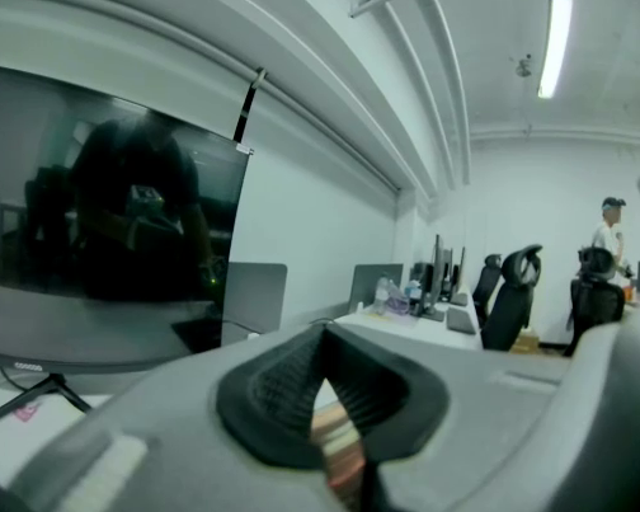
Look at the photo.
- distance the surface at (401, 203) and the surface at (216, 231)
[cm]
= 156.3
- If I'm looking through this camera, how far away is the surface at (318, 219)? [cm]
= 85.7
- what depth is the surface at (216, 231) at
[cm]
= 22.8
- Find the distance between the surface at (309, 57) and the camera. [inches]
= 17.5
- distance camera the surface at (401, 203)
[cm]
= 149.5
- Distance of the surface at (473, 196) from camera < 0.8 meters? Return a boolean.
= false
